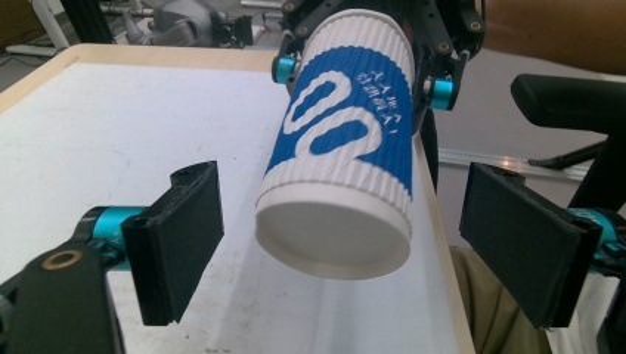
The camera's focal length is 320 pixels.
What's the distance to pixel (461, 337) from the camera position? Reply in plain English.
The scene depth at pixel (461, 337) is 21.8 cm.
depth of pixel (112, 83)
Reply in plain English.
Pixel (112, 83) sits 44.9 cm from the camera.
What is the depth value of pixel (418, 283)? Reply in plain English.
The range from the camera to pixel (418, 283) is 24.4 cm.
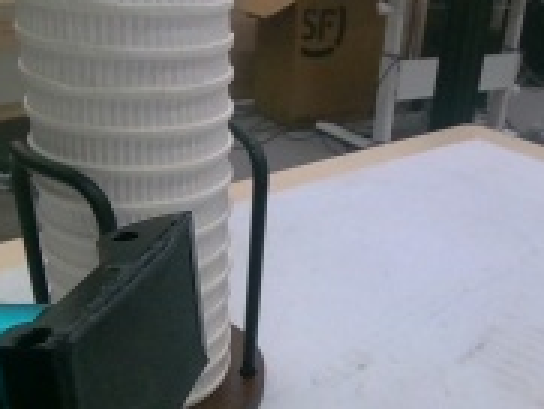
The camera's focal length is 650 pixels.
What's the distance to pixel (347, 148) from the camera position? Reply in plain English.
The scene depth at pixel (347, 148) is 261.6 cm.
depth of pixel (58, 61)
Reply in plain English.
Pixel (58, 61) sits 23.7 cm from the camera.
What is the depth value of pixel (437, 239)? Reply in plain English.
The range from the camera to pixel (437, 239) is 49.7 cm.
